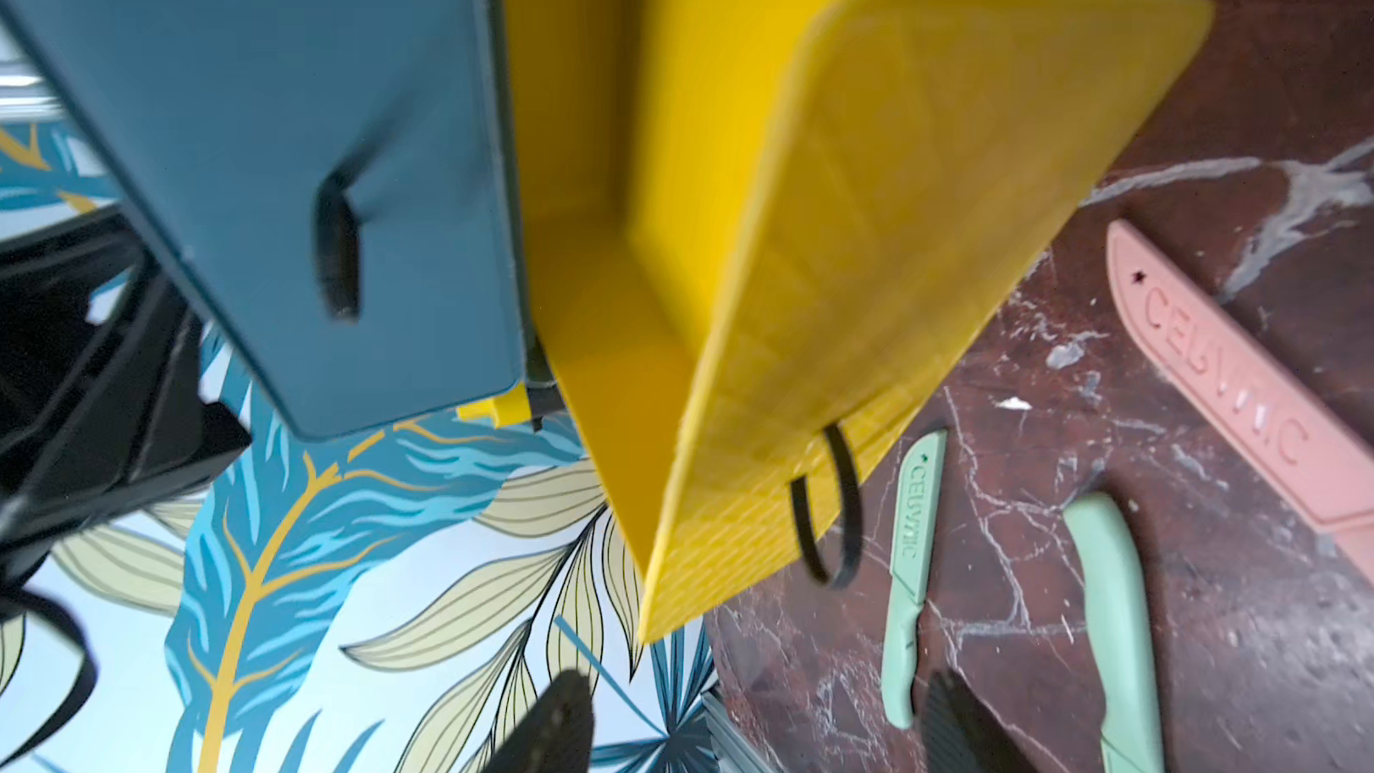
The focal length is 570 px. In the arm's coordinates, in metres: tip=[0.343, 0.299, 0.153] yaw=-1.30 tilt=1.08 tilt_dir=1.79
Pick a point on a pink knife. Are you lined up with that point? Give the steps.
Pink knife: pixel (1321, 467)
Spot straight below the gripper: (1210, 466)
Error right in the picture: about 0.021 m
Error up in the picture: about 0.014 m
Picture right, in the arm's axes = (cos(yaw), sin(yaw)) = (cos(-1.30), sin(-1.30)) = (0.267, -0.964)
Picture up, in the arm's axes = (-sin(yaw), cos(yaw)) = (0.964, 0.267)
Move = error right * picture right + error up * picture up = 0.021 * (0.267, -0.964) + 0.014 * (0.964, 0.267) = (0.019, -0.017) m
Goal = tip + move = (0.343, 0.299) + (0.019, -0.017) = (0.362, 0.282) m
Distance to move = sqrt(0.019^2 + (-0.017)^2) = 0.025 m
Lined up (within 0.02 m)? 0.025 >= 0.02, so no
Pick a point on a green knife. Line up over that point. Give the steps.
Green knife: pixel (1117, 611)
Spot straight below the gripper: (1210, 466)
Error right in the picture: about -0.008 m
Error up in the picture: about -0.051 m
Picture right, in the arm's axes = (cos(yaw), sin(yaw)) = (cos(-1.30), sin(-1.30)) = (0.267, -0.964)
Picture up, in the arm's axes = (-sin(yaw), cos(yaw)) = (0.964, 0.267)
Move = error right * picture right + error up * picture up = -0.008 * (0.267, -0.964) + (-0.051) * (0.964, 0.267) = (-0.051, -0.006) m
Goal = tip + move = (0.343, 0.299) + (-0.051, -0.006) = (0.292, 0.293) m
Distance to move = sqrt((-0.051)^2 + (-0.006)^2) = 0.051 m
Lined up already (within 0.02 m)? 0.051 >= 0.02, so no
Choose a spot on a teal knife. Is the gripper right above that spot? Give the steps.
Teal knife: pixel (920, 467)
Spot straight below the gripper: (1210, 466)
Error right in the picture: about -0.097 m
Error up in the picture: about -0.053 m
Picture right, in the arm's axes = (cos(yaw), sin(yaw)) = (cos(-1.30), sin(-1.30)) = (0.267, -0.964)
Picture up, in the arm's axes = (-sin(yaw), cos(yaw)) = (0.964, 0.267)
Move = error right * picture right + error up * picture up = -0.097 * (0.267, -0.964) + (-0.053) * (0.964, 0.267) = (-0.077, 0.079) m
Goal = tip + move = (0.343, 0.299) + (-0.077, 0.079) = (0.266, 0.378) m
Distance to move = sqrt((-0.077)^2 + 0.079^2) = 0.110 m
Lined up (within 0.02 m)? 0.110 >= 0.02, so no
